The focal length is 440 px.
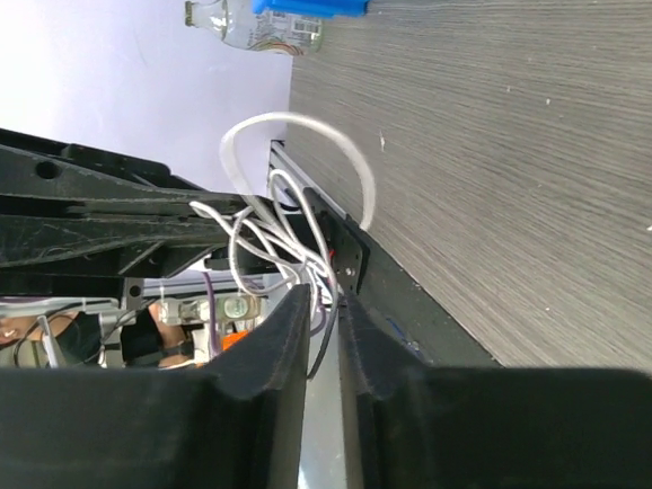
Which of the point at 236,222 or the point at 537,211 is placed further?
the point at 537,211

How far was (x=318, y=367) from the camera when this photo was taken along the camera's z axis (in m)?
0.63

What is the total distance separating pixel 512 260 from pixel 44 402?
0.965 ft

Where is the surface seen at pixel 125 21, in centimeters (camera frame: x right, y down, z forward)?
(-29.2, -32.5, 63.9)

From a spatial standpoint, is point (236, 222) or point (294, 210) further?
point (294, 210)

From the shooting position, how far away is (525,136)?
0.898 ft

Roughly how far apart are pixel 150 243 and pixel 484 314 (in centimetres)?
23.4

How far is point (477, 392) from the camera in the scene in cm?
3.3

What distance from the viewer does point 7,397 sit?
0.03 m

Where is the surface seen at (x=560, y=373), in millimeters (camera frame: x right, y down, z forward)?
(19, 10, 35)

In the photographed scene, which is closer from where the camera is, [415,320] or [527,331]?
[527,331]

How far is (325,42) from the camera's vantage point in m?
0.56

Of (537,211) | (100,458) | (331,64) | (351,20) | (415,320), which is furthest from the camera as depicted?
(331,64)

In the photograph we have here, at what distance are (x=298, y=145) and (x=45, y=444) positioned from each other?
2.184 ft

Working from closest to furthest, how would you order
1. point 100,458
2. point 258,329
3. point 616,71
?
point 100,458 < point 258,329 < point 616,71

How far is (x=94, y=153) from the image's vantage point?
0.683 feet

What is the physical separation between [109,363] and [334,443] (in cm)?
48.5

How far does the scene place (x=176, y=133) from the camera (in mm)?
737

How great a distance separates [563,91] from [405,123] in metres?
0.17

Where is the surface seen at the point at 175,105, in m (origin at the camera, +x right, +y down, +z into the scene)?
(-0.244, -0.226, 0.716)

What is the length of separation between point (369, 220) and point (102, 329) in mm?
600

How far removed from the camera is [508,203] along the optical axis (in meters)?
0.29

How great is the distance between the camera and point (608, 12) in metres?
0.22
